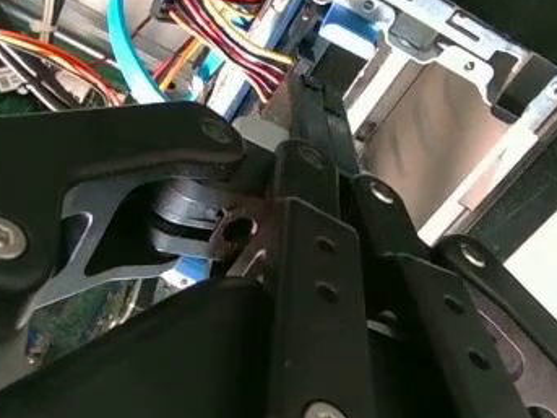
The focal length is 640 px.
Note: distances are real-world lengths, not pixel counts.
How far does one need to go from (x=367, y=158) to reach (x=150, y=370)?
0.30 metres

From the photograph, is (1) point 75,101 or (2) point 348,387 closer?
(2) point 348,387

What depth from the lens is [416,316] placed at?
0.09 m

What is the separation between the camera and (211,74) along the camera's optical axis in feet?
0.90

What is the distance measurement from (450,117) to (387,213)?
171 millimetres

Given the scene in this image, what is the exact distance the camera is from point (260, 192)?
12.1cm

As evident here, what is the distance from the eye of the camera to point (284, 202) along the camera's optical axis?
102 millimetres

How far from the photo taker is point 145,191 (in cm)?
11.1

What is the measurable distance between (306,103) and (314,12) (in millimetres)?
50

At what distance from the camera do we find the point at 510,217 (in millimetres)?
200

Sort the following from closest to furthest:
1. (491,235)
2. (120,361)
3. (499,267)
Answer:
(120,361) < (499,267) < (491,235)

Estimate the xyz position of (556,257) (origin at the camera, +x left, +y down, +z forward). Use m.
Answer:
(-0.183, 0.032, 0.431)

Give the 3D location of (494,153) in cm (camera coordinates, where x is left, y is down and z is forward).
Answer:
(-6.6, -1.7, 19.6)

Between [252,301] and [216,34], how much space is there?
12.2 centimetres

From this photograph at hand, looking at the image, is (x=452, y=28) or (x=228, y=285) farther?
(x=452, y=28)

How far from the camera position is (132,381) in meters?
0.07

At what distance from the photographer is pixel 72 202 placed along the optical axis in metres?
0.09

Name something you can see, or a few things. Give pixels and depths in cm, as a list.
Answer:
- blue carrier (351, 33): 17.9 cm
